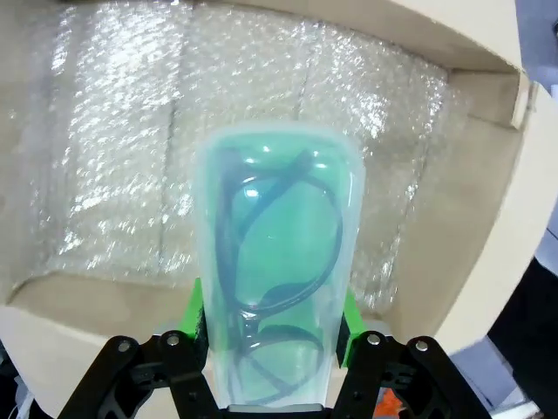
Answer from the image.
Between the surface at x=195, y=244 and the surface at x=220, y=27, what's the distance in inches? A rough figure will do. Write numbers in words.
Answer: Seven inches.
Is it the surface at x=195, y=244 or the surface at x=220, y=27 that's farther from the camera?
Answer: The surface at x=195, y=244.
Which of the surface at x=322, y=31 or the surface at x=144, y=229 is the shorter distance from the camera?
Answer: The surface at x=322, y=31.
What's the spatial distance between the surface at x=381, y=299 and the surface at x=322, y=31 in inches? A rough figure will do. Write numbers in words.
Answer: Ten inches.
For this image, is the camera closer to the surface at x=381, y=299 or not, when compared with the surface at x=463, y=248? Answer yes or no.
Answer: No.
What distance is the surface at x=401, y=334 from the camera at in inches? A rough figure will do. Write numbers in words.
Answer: Ten inches.
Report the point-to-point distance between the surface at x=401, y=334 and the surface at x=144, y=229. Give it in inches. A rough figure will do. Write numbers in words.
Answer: Ten inches.
